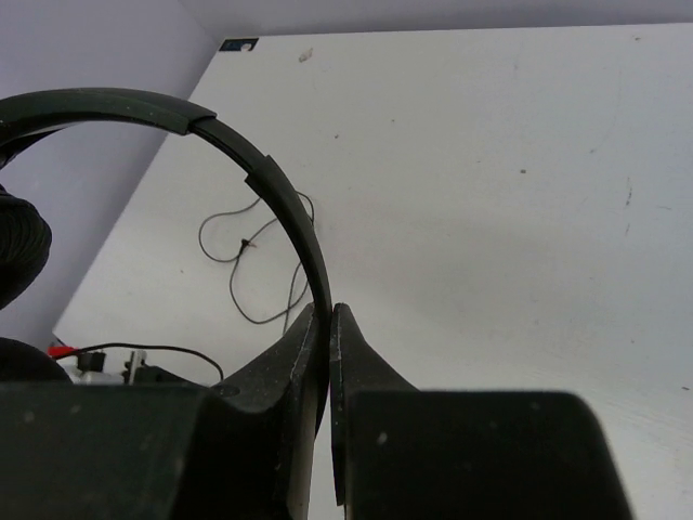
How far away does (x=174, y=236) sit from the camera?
736 mm

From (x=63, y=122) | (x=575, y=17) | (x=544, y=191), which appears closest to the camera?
(x=63, y=122)

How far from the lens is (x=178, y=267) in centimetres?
70.3

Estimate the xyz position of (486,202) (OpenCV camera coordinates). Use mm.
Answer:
(166, -76, 502)

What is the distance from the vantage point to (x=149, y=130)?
34.48 inches

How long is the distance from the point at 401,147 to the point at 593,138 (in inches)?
9.23

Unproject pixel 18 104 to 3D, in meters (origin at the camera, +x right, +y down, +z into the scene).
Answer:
(-0.085, -0.042, 0.109)

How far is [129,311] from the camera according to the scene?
0.71m

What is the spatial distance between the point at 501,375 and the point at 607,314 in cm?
11.6

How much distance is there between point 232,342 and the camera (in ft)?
1.94

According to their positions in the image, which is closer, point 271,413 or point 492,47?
point 271,413

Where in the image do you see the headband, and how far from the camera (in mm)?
(260, 179), 109 mm

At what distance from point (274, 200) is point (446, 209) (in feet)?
1.44

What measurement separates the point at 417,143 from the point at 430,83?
4.02 inches

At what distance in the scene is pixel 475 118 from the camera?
0.55 meters

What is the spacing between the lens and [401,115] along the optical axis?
61.1 centimetres

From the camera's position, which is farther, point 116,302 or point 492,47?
point 116,302

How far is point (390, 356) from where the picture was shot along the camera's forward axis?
483mm
